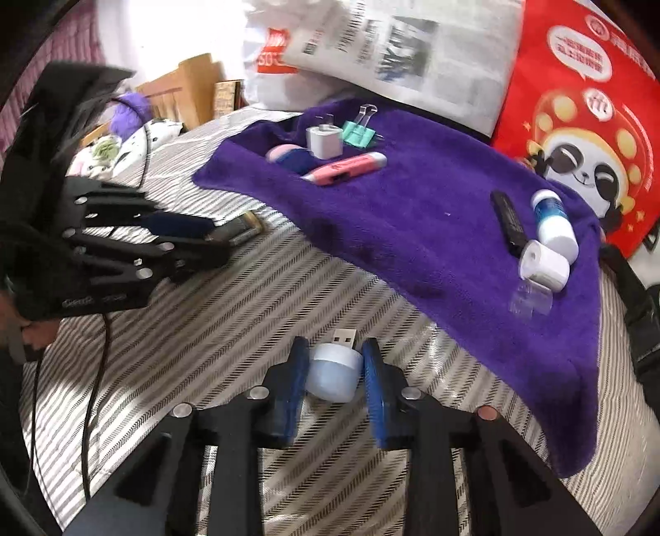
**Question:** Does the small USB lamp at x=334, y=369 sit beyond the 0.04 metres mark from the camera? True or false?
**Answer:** True.

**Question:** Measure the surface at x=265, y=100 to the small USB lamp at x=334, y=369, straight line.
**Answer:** 0.438 metres.

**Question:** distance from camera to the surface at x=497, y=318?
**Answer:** 0.099 metres.

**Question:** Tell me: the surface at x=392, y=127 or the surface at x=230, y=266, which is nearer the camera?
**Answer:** The surface at x=230, y=266.

